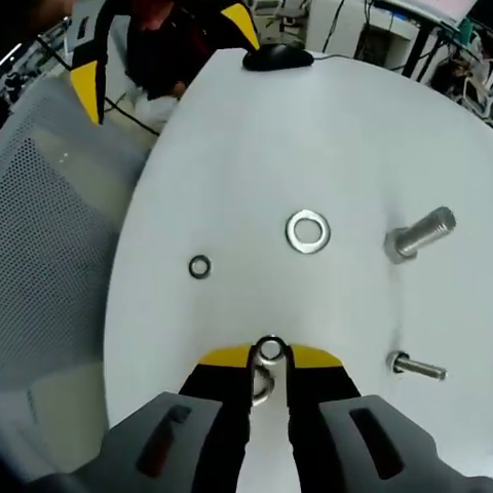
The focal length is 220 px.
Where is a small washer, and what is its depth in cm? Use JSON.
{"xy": [305, 215], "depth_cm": 16.8}
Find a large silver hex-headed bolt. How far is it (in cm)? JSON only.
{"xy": [403, 243], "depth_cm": 14.0}
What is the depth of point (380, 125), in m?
0.199
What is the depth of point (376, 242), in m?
0.161
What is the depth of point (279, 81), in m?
0.223
